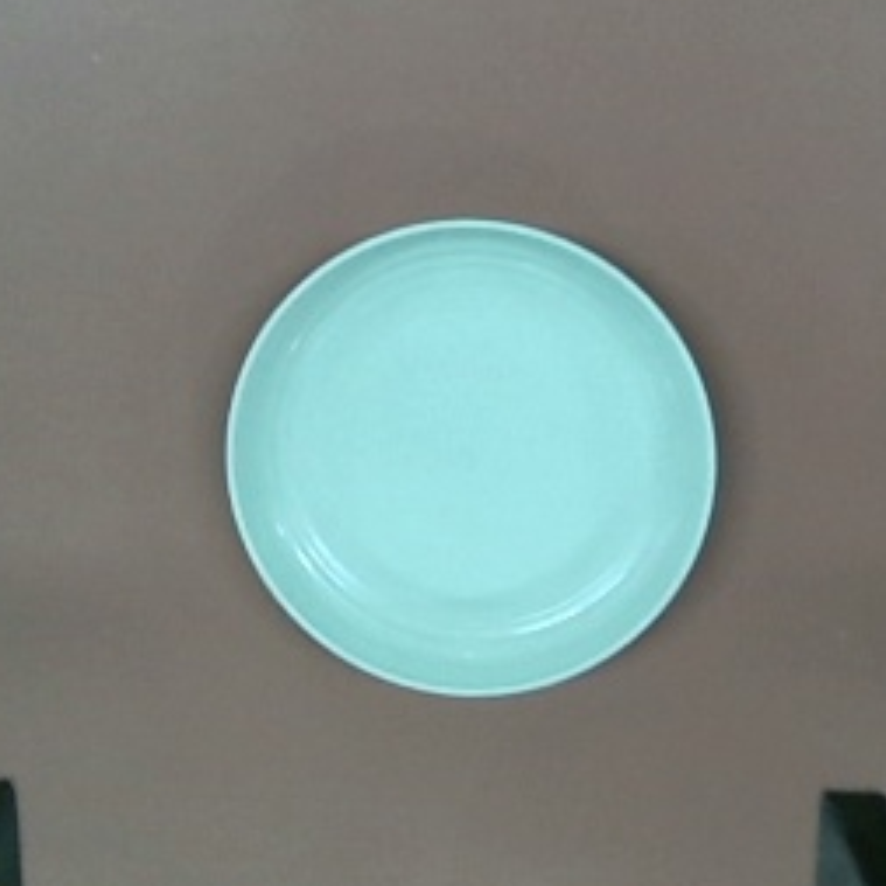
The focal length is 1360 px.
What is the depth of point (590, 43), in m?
0.542
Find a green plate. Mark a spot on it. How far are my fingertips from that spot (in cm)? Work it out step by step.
Where the fingertips would meet: at (430, 821), depth ≈ 16.4 cm
Green plate: at (471, 457), depth ≈ 56.8 cm
Forward = object depth - fingertip depth = 56.8 - 16.4 = 40.4 cm
Right of the fingertips ≈ -1.0 cm
Down from the fingertips ≈ -0.6 cm
Distance = √(forward² + right² + down²) = √(40.4² + (-1.0)² + (-0.6)²) = 40.4 cm
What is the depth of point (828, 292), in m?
0.553
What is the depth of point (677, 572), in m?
0.553
